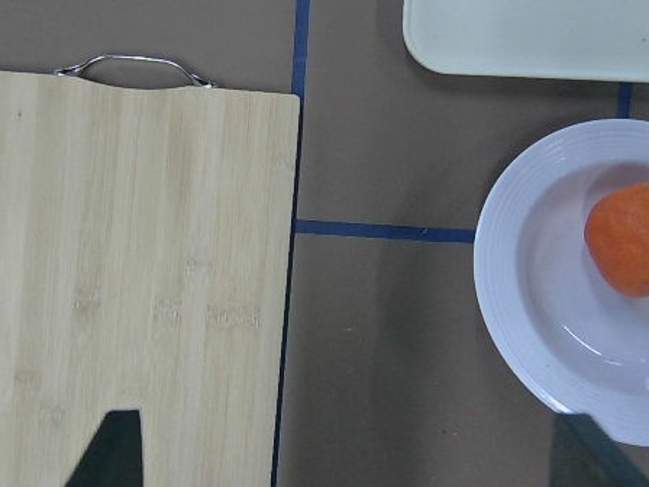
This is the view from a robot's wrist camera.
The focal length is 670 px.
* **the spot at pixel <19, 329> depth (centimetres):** 47.5
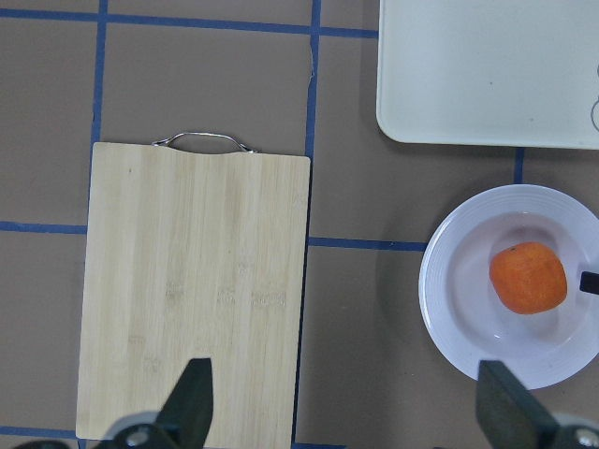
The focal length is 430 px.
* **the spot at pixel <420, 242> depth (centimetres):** 49.8
